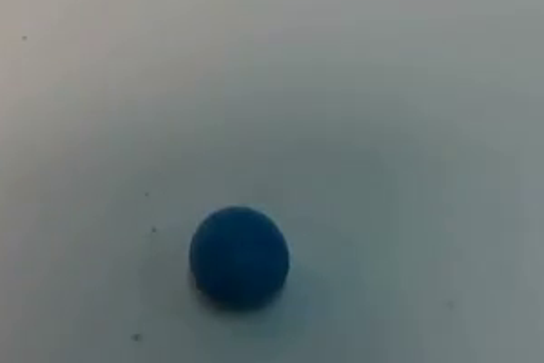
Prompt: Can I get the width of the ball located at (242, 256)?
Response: 1.6 in

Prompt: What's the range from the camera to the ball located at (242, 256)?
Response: 17.8 in

